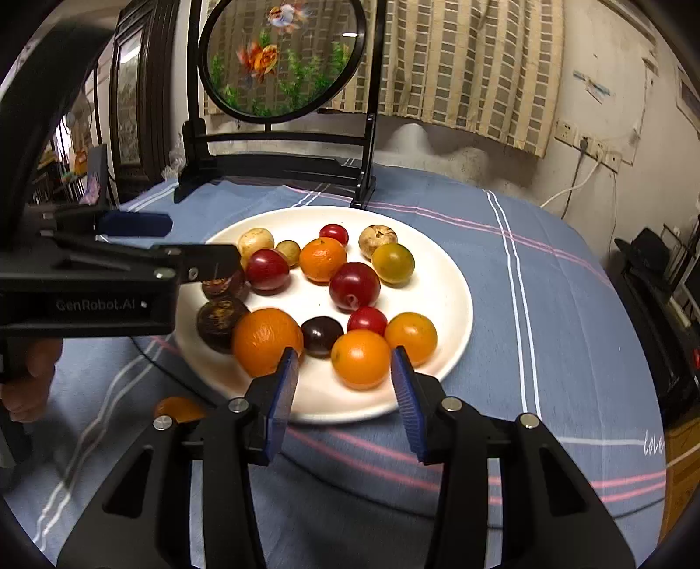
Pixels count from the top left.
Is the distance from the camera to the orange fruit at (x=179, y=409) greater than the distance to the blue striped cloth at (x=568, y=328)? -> no
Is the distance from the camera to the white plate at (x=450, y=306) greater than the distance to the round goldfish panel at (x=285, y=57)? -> no
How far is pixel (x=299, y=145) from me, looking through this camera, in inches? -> about 39.9 inches
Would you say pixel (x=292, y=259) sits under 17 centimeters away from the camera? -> no
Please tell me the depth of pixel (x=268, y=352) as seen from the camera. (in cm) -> about 15.2 centimeters
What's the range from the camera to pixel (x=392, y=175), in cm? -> about 48.8 centimeters
